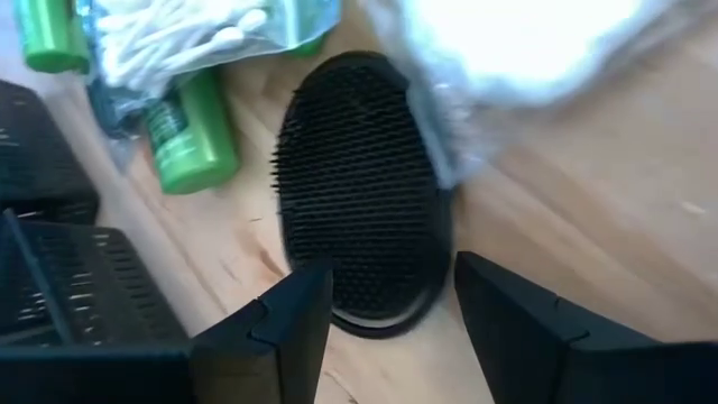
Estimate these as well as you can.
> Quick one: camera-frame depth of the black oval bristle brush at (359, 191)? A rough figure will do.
Approx. 120 mm.
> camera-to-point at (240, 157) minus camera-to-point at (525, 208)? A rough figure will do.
Approx. 62 mm.
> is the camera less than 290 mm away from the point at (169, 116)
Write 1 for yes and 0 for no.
1
